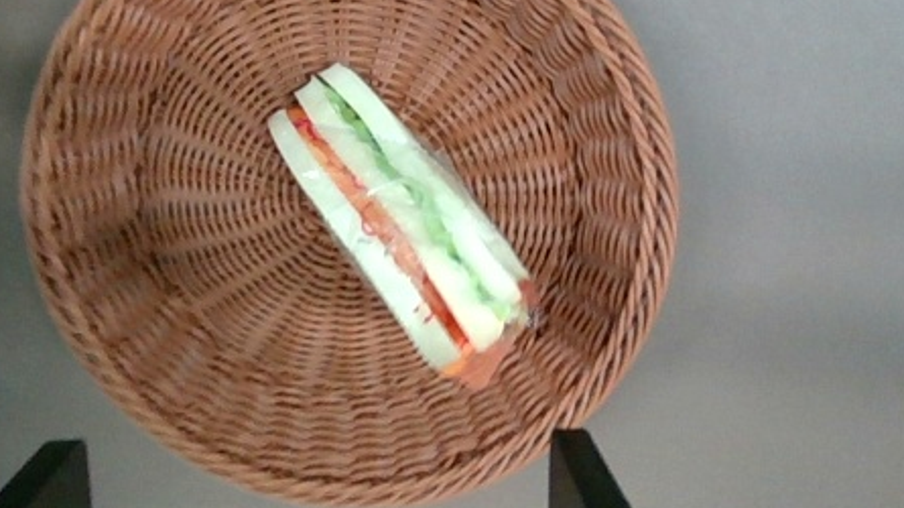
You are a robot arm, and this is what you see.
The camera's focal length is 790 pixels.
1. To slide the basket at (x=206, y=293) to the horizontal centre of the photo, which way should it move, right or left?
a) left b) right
b)
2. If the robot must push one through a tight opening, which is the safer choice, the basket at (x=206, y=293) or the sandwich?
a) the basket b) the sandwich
b)
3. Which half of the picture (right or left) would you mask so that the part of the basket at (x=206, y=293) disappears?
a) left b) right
a)
